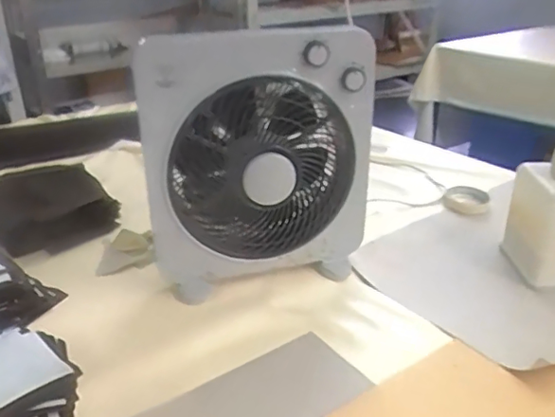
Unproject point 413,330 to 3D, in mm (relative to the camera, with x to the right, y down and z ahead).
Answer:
(186, 167, 762)

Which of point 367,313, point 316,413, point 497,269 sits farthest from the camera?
point 497,269

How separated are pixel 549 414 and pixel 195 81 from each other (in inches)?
22.73

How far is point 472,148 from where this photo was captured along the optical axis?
88.70 inches

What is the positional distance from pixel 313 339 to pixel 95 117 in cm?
105.3

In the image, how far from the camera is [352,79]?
2.511ft

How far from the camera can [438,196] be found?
3.485 ft

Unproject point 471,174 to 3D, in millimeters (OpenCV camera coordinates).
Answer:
(407, -71, 1170)

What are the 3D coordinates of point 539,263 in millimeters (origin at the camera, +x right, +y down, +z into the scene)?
(409, 87, 870)

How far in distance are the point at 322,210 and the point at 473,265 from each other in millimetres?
309

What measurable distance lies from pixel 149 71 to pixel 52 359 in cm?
37.2

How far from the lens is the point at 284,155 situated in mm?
763

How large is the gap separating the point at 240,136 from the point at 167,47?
14.6 cm

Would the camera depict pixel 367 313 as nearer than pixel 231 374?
No

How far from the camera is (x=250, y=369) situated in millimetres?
722

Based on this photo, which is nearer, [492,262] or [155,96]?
[155,96]

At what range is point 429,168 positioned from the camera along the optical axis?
1.204 metres

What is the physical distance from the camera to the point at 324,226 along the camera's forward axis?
0.826m

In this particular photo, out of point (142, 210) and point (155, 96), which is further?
point (142, 210)

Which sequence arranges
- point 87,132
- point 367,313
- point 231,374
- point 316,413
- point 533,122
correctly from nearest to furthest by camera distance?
1. point 316,413
2. point 231,374
3. point 367,313
4. point 87,132
5. point 533,122

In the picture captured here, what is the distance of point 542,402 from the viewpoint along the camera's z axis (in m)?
0.640

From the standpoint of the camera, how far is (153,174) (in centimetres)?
76.1

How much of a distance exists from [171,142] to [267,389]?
0.341 meters
